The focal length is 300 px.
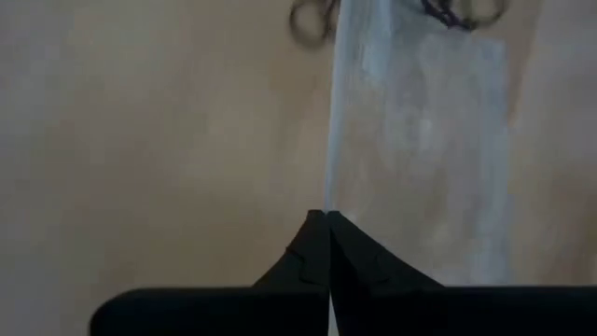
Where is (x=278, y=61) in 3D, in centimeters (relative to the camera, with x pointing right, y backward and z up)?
(-1.2, -16.6, 6.0)

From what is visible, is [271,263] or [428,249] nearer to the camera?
[271,263]

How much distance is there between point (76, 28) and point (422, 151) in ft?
0.631

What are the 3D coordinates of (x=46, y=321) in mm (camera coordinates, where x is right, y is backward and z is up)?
(-106, -124, -63)

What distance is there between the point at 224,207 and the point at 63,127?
8.1cm

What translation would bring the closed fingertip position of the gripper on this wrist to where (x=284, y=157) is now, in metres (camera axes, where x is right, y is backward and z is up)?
(-0.018, -0.049, 0.026)

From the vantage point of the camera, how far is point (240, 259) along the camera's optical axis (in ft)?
0.480

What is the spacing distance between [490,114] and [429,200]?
75mm

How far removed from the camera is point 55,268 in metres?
0.128

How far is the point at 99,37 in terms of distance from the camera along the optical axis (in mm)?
145

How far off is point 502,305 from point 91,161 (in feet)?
0.517

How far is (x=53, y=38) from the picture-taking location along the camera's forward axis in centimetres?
14.0

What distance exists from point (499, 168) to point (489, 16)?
10.7 cm

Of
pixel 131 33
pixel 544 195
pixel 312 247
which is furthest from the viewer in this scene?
pixel 544 195

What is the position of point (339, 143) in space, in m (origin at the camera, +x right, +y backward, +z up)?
(0.021, -0.168, 0.015)

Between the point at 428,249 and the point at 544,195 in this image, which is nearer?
the point at 428,249

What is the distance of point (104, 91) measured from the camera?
0.142 meters

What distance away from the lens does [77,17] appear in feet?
0.472

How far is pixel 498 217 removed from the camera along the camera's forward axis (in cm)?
18.7

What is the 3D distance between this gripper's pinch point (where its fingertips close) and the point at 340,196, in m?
0.056

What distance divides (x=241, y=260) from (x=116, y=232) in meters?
0.058

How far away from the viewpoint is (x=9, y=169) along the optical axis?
0.129m

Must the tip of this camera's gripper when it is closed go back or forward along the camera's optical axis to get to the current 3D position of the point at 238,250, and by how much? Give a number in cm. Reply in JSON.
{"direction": "forward", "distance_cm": 3.7}

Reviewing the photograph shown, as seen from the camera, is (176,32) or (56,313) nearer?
(56,313)

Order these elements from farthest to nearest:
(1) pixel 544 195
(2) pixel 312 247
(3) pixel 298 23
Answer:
1. (1) pixel 544 195
2. (3) pixel 298 23
3. (2) pixel 312 247

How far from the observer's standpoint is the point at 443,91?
0.189 meters

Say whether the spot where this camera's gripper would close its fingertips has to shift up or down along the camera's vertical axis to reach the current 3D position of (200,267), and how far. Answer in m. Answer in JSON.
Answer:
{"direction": "down", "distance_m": 0.026}
